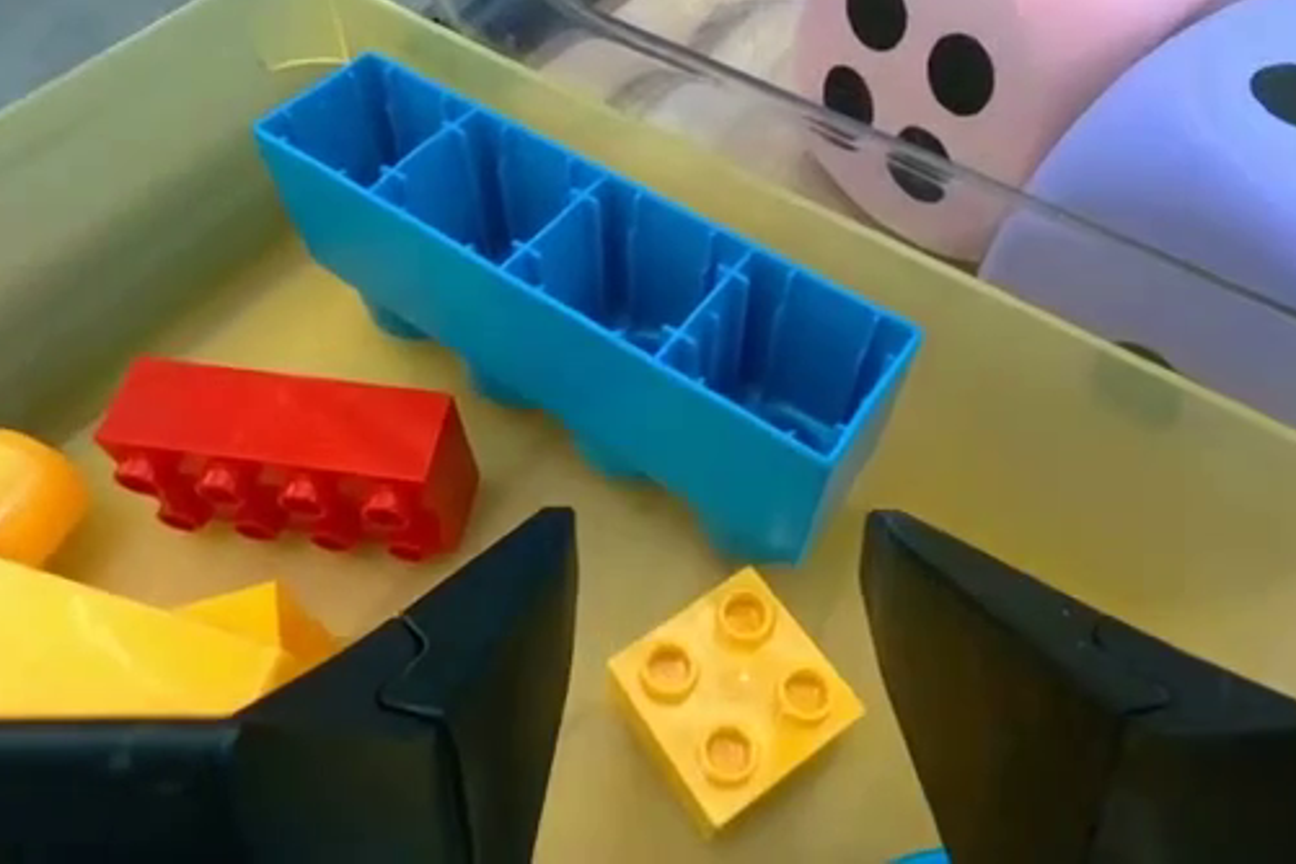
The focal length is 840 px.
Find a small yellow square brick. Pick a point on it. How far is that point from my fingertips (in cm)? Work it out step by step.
Where the fingertips would meet: pixel (729, 553), depth ≈ 11.0 cm
Small yellow square brick: pixel (741, 684), depth ≈ 14.1 cm
Ahead = object depth − fingertip depth = 14.1 − 11.0 = 3.1 cm
Right of the fingertips ≈ 0.5 cm
Down from the fingertips ≈ 2.8 cm
Straight-line distance = √(ahead² + right² + down²) = √(3.1² + 0.5² + 2.8²) = 4.2 cm
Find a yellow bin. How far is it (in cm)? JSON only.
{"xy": [78, 218], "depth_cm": 16.5}
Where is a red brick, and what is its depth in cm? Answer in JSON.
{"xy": [285, 451], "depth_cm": 14.9}
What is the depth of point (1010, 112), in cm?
16.9
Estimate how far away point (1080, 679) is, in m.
0.063
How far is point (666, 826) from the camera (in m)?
0.147
